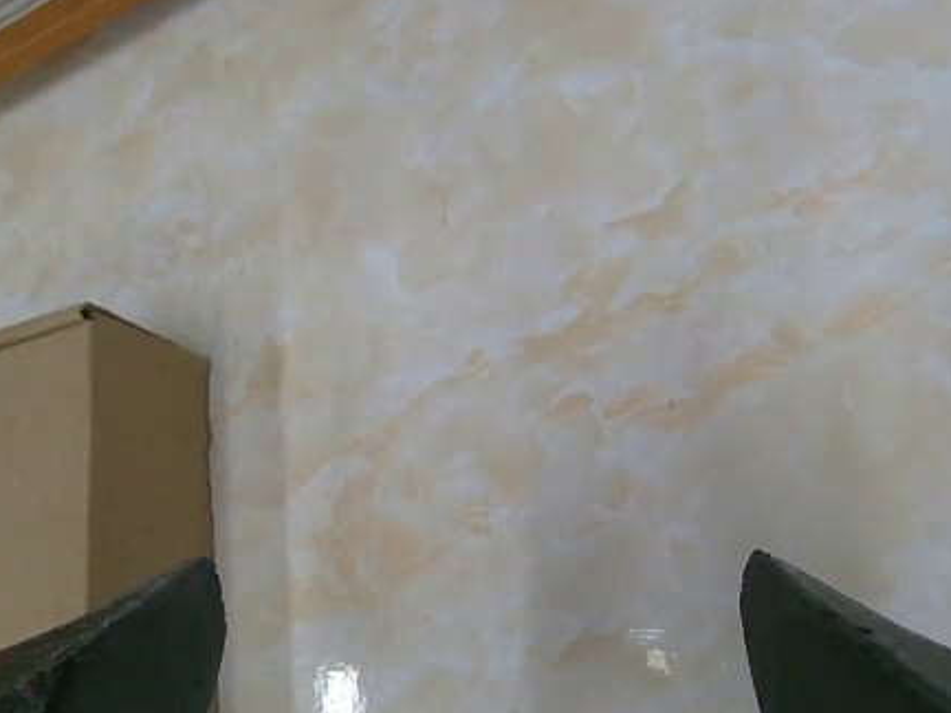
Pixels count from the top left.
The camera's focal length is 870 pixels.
Measured along the approach axis, the fingertips are short of the box @ (45, 450) by 8.7 cm.
To reach the box @ (45, 450), the hand has to go left.
